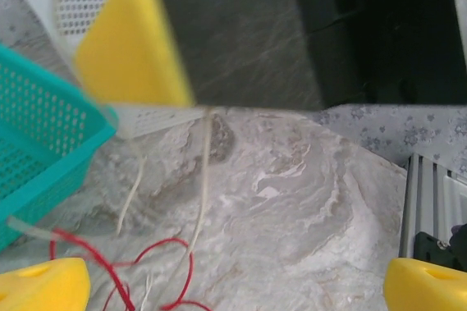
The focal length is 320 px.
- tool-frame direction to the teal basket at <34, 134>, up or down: Down.
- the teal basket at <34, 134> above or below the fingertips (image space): Above.
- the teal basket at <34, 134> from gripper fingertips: 15.8 in.
